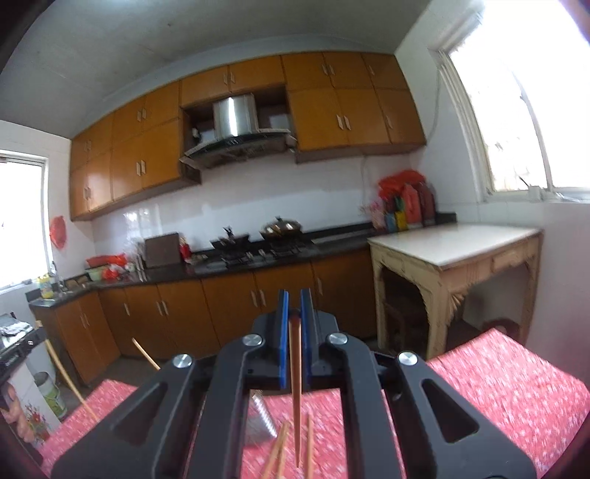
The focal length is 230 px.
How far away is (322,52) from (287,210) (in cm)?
146.2

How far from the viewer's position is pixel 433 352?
65.8 centimetres

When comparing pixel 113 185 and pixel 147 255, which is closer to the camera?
pixel 113 185

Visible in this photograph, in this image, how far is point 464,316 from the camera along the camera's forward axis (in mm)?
1367

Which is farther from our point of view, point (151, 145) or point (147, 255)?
point (147, 255)

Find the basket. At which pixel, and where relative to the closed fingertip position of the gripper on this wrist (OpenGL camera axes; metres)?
(262,413), offset (-0.054, -0.249, -0.163)

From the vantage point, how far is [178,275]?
4.661 feet

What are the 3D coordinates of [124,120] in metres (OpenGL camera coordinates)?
(-1.568, 1.111, -1.434)

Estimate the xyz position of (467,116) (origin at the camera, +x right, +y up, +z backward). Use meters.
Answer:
(1.181, 0.849, -1.034)

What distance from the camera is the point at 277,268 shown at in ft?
4.592

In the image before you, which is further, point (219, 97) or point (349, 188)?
point (349, 188)

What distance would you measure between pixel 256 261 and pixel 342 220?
878mm

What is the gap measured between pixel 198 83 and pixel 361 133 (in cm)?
140.6

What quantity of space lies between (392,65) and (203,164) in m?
1.915

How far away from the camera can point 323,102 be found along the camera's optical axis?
1486 millimetres

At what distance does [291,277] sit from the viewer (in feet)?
4.619

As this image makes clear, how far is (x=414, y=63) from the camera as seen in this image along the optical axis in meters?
1.252

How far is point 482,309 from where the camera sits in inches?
45.03

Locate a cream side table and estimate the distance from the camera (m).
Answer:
(454,247), 0.749 m
